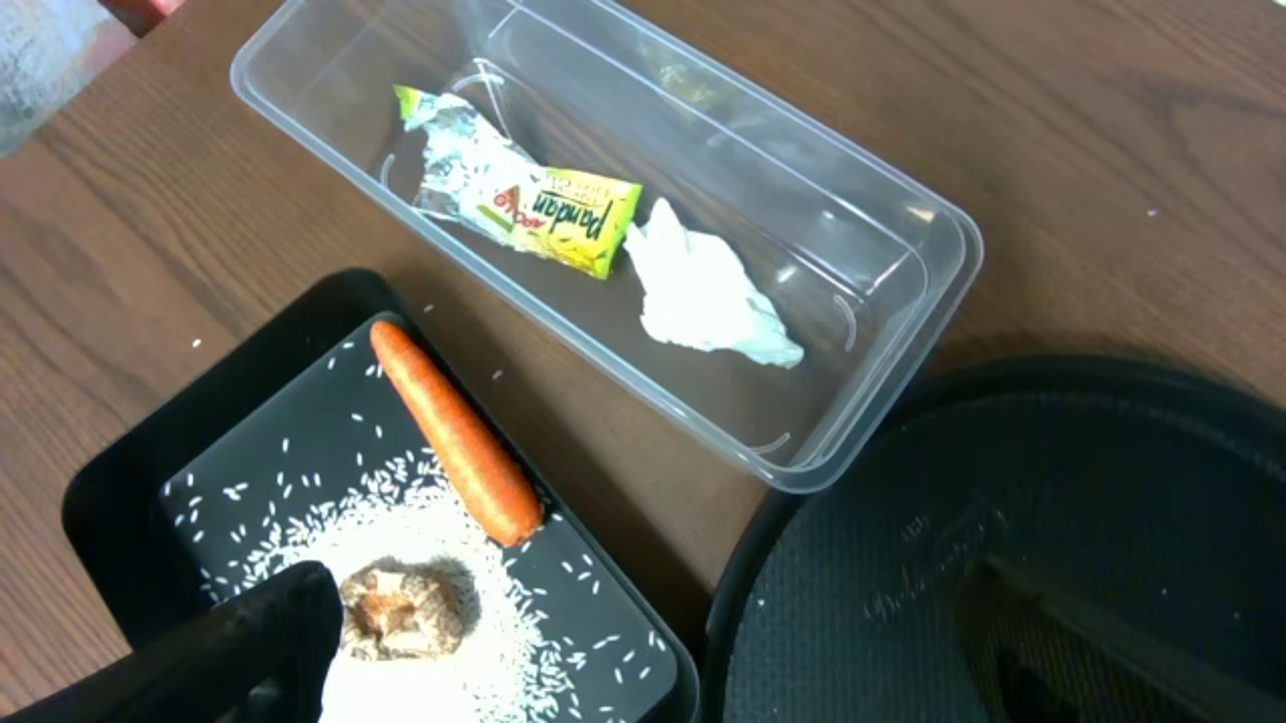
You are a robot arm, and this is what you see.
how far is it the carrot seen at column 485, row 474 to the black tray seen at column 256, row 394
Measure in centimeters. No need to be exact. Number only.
14

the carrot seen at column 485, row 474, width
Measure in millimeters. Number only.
25

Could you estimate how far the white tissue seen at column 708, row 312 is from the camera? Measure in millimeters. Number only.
311

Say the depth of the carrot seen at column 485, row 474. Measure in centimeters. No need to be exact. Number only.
31

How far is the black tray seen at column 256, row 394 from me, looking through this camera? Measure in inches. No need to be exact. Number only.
13

